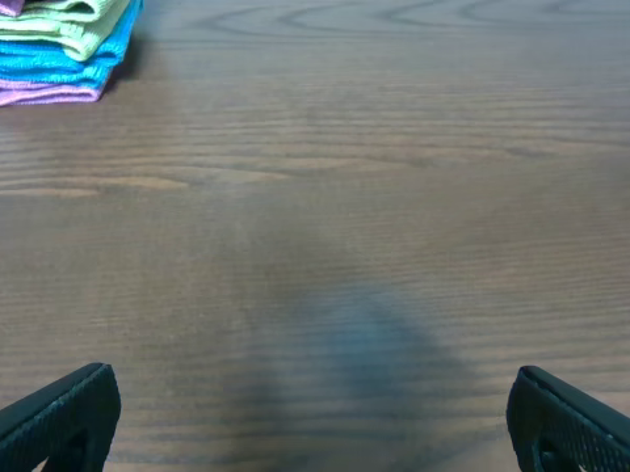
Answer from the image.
Prompt: If I'm looking through this camera, how far away is point 320,87? In cm, please. Reply in plain English.
Response: Looks like 37.8 centimeters.

Prompt: How far do you reckon point 239,425 is from point 320,87? In cm, please. Reply in plain English.
Response: roughly 28.7 centimeters

Prompt: does point 55,282 exceed 20 centimeters in distance from the camera
True or false?
Response: true

Prompt: farther from camera: point 278,275 or point 239,425? Reply in plain English.
Response: The farther one is point 278,275.

Prompt: Could you estimate how far point 269,329 is from the camera? In cm, please. Reply in plain English.
Response: 22.8 centimeters or so.

